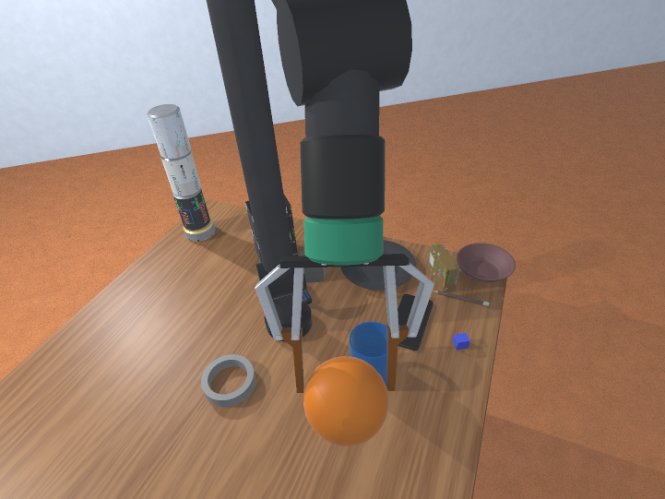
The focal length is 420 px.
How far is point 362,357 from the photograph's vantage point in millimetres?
734

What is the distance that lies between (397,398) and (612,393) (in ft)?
3.603

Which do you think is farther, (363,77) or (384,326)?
(384,326)

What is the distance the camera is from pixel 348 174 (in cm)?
31.5

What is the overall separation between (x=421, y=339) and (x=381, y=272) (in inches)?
8.51

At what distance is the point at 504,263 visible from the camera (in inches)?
40.02

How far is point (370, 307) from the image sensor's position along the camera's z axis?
3.122 ft

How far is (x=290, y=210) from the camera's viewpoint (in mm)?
1001

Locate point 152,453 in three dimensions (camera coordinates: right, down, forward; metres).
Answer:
(-0.311, 0.353, 0.722)

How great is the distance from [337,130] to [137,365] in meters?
0.757

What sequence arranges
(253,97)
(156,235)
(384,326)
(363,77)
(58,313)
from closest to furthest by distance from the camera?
(363,77) → (253,97) → (384,326) → (58,313) → (156,235)

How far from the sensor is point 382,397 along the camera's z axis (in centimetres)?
36.1

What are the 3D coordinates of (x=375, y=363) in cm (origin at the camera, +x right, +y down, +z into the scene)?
(7.6, 20.0, 73.8)

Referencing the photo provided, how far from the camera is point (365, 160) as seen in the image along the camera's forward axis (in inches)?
12.48

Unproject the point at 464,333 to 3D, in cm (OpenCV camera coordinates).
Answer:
(26.6, 16.9, 85.6)

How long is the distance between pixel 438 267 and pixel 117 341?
0.735m

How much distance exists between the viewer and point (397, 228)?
221.6cm

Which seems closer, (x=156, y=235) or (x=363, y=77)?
(x=363, y=77)

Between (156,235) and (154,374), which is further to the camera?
(156,235)

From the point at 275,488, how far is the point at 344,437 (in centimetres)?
40.3

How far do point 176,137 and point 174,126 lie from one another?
26 millimetres

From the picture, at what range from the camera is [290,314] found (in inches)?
34.05

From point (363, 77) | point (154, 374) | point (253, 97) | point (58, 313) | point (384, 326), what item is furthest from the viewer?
point (58, 313)
